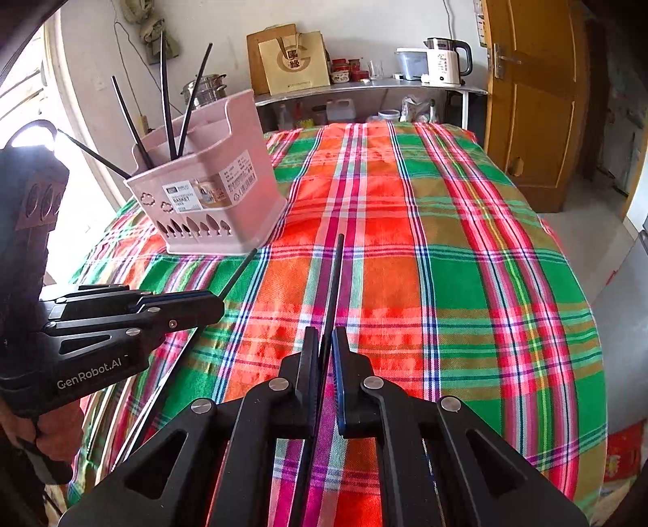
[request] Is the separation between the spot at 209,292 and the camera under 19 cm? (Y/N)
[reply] Y
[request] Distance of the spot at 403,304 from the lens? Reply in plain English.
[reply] The range from the camera to the spot at 403,304 is 17 cm.
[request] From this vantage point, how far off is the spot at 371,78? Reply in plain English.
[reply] The camera is separated from the spot at 371,78 by 102 cm.
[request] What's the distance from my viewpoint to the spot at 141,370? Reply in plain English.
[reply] Relative to the camera, the spot at 141,370 sits at a depth of 8 cm.
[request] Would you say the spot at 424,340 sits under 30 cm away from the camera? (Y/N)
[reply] Y
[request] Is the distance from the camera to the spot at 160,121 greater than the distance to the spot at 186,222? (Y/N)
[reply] Y
